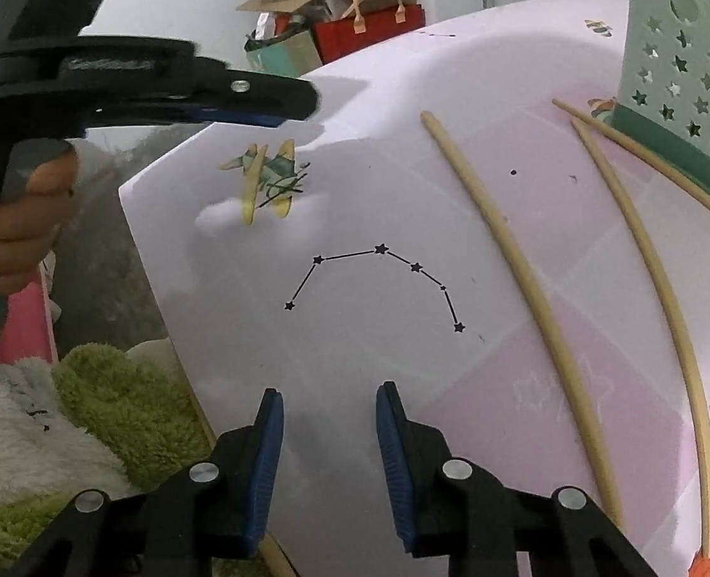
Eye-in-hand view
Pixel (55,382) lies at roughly 7 in from the camera.
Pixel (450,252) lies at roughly 6 in from the camera.
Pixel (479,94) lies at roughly 9 in from the camera.
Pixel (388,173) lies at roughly 8 in from the camera.
